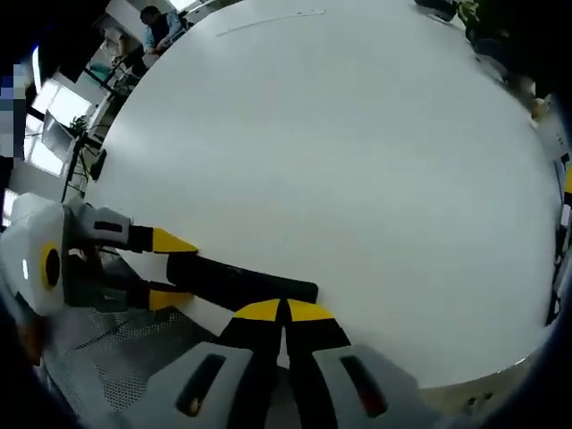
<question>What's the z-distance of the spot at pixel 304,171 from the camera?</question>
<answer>15.6 centimeters.</answer>
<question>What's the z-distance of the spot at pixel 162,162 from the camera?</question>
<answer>22.4 centimeters.</answer>
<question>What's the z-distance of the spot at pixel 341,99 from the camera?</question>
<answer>16.0 centimeters.</answer>
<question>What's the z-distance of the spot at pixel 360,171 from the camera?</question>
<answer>14.2 centimeters.</answer>
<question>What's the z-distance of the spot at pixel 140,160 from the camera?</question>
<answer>25.1 centimeters.</answer>
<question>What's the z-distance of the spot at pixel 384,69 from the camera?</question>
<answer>15.3 centimeters.</answer>
